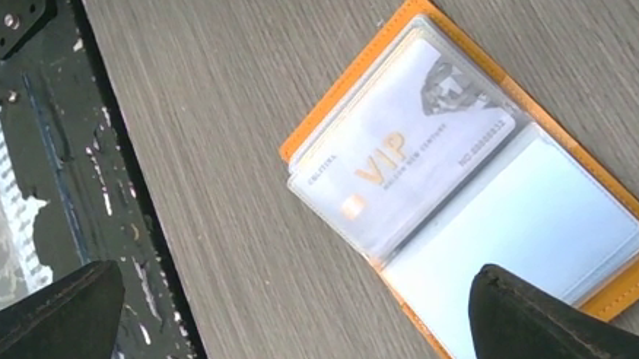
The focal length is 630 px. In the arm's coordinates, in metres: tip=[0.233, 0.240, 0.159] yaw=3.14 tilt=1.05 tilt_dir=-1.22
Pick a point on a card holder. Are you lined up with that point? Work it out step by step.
Card holder: pixel (441, 171)
Spot straight below the gripper: (472, 262)
Error right in the image ≈ -0.007 m
Error up in the image ≈ 0.039 m
Image right, in the arm's axes = (cos(yaw), sin(yaw)) = (cos(3.14), sin(3.14)) = (-1.000, 0.002)
Image up, in the arm's axes = (-sin(yaw), cos(yaw)) = (-0.002, -1.000)
Move = error right * image right + error up * image up = -0.007 * (-1.000, 0.002) + 0.039 * (-0.002, -1.000) = (0.007, -0.039) m
Goal = tip + move = (0.233, 0.240) + (0.007, -0.039) = (0.240, 0.201) m
Distance to move = sqrt(0.007^2 + (-0.039)^2) = 0.040 m
Lined up (within 0.02 m)? 0.040 >= 0.02, so no
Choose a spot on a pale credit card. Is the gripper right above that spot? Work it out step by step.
Pale credit card: pixel (428, 120)
Spot straight below the gripper: (472, 262)
Error right in the image ≈ -0.010 m
Error up in the image ≈ 0.060 m
Image right, in the arm's axes = (cos(yaw), sin(yaw)) = (cos(3.14), sin(3.14)) = (-1.000, 0.002)
Image up, in the arm's axes = (-sin(yaw), cos(yaw)) = (-0.002, -1.000)
Move = error right * image right + error up * image up = -0.010 * (-1.000, 0.002) + 0.060 * (-0.002, -1.000) = (0.010, -0.060) m
Goal = tip + move = (0.233, 0.240) + (0.010, -0.060) = (0.243, 0.180) m
Distance to move = sqrt(0.010^2 + (-0.060)^2) = 0.061 m
Lined up (within 0.02 m)? 0.061 >= 0.02, so no
